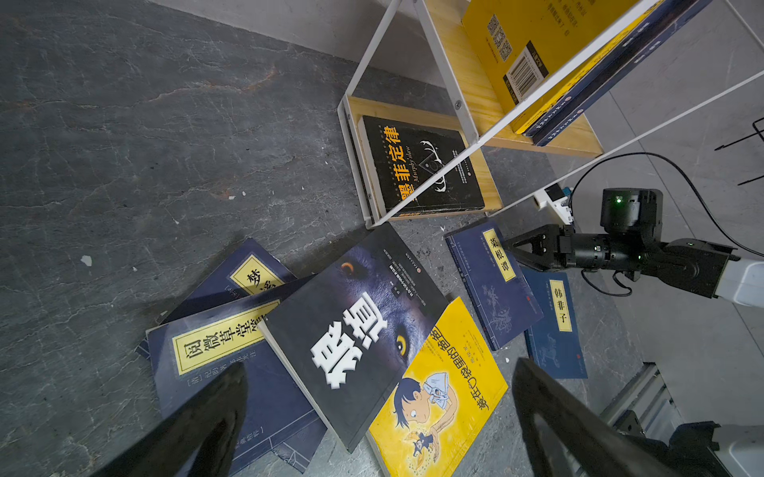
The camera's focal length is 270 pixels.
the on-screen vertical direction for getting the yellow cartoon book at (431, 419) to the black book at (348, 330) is up
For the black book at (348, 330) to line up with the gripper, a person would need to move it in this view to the right.
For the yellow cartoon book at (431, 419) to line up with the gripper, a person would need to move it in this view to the left.
